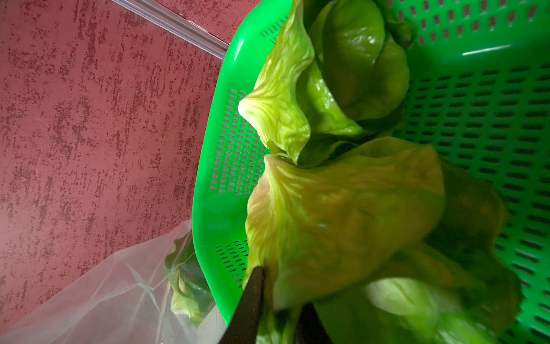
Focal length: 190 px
Is the surface at <175, 70> nearer the camera than the green basket @ <213, 208>, or is it the reverse?
Options: the surface at <175, 70> | the green basket @ <213, 208>
the green basket @ <213, 208>

Is the surface at <60, 88> nearer the camera than the surface at <188, 72>, or is it the reverse?
Options: the surface at <60, 88> | the surface at <188, 72>
the surface at <60, 88>

Is the surface at <487, 59> nearer the camera than the surface at <58, 142>, or is it the reverse?
Options: the surface at <487, 59> | the surface at <58, 142>
the surface at <487, 59>

Is the surface at <315, 300> nearer the camera than the surface at <255, 118>, or is it the reverse?
Options: the surface at <255, 118> | the surface at <315, 300>
the surface at <315, 300>

Please estimate how far the green basket @ <213, 208> lies from the surface at <487, 59>.
Options: 116.4 cm | 57.6 cm | 28.6 cm
28.6 cm

